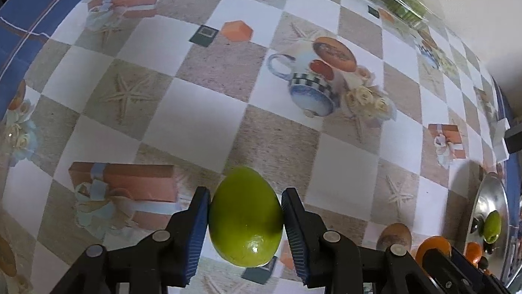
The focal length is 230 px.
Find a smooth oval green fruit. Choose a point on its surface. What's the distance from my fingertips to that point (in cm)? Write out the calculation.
Where the fingertips would meet: pixel (242, 192), depth ~ 13.1 cm
Smooth oval green fruit: pixel (246, 217), depth ~ 10.2 cm
Forward = object depth - fingertip depth = 10.2 - 13.1 = -2.9 cm
Right of the fingertips ~ 0.2 cm
Down from the fingertips ~ 0.5 cm
Total distance = sqrt(forward**2 + right**2 + down**2) = sqrt((-2.9)**2 + 0.2**2 + 0.5**2) = 2.9 cm
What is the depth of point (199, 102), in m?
0.182
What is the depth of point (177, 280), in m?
0.066
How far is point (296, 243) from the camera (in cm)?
8.8
